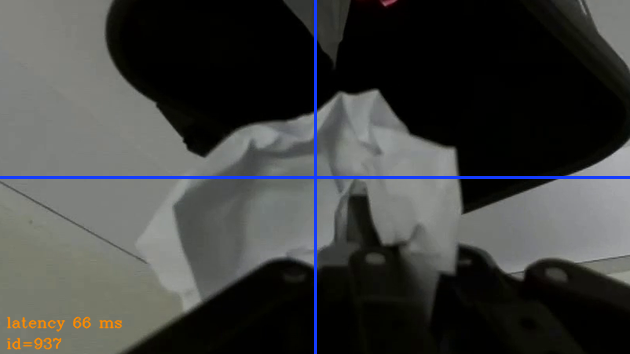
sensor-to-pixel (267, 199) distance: 171 millimeters
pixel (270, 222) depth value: 171 millimeters
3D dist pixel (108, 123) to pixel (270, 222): 387 millimeters
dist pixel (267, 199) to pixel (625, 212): 462 millimeters
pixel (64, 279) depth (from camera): 511 millimeters
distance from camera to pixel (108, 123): 510 millimeters
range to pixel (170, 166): 569 millimeters
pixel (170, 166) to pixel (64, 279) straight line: 145 millimeters
